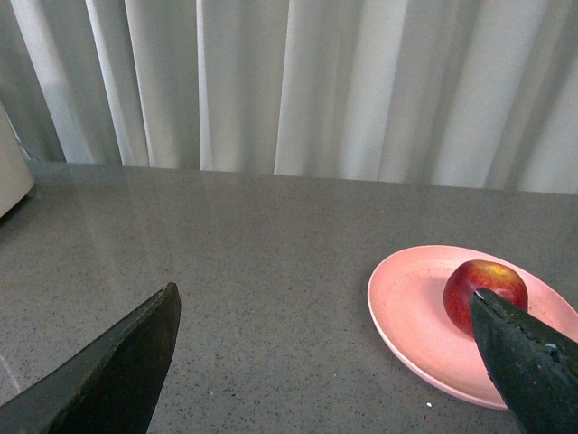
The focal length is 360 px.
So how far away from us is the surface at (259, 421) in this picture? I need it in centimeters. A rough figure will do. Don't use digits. thirty-one centimetres
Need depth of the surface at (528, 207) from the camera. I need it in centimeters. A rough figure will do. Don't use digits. sixty-four centimetres
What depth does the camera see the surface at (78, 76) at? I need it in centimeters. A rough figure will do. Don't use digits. sixty-eight centimetres
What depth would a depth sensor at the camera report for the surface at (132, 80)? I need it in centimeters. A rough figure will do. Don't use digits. sixty-seven centimetres
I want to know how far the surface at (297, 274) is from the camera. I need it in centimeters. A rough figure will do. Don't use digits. forty-seven centimetres
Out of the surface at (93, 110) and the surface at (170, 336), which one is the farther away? the surface at (93, 110)
